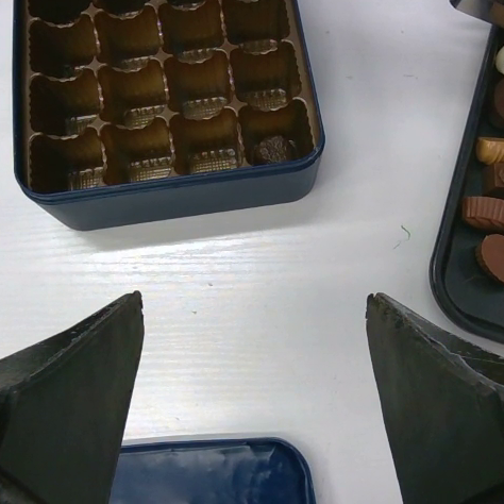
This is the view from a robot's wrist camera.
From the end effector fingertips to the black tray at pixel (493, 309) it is 216 mm.
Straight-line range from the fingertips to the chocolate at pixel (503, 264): 210 mm.
